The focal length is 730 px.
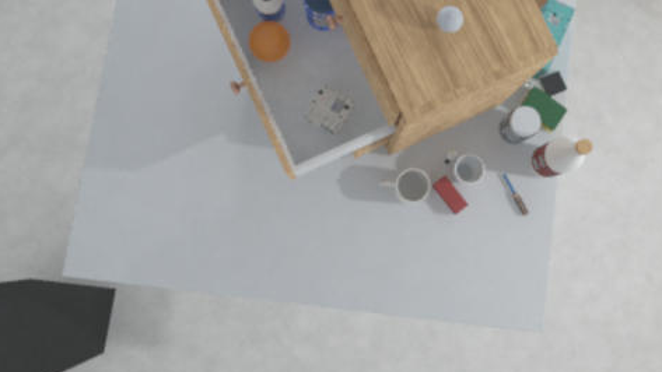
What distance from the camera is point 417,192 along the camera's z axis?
1.640 metres

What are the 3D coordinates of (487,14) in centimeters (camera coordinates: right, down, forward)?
(26.1, -28.7, 118.2)

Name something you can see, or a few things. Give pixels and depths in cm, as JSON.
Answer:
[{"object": "sponge", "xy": [545, 108], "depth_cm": 161.9}, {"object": "block", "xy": [449, 195], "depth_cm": 160.7}, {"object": "bottle", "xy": [559, 157], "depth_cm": 143.2}]

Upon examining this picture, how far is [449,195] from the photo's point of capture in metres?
1.607

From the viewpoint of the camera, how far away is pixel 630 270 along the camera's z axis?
2.542 metres

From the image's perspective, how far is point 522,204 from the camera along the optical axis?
5.316 ft

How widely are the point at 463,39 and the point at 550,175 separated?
1.666 ft

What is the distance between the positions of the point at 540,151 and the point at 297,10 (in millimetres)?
597

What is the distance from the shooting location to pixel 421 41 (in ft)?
3.874

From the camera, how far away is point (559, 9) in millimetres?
1569

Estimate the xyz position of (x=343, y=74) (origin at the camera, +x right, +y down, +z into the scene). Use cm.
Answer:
(2.6, -22.8, 149.0)

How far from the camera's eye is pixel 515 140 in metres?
1.586

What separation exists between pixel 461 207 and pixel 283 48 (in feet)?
1.725

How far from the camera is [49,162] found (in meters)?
2.613

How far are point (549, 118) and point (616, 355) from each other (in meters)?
1.291
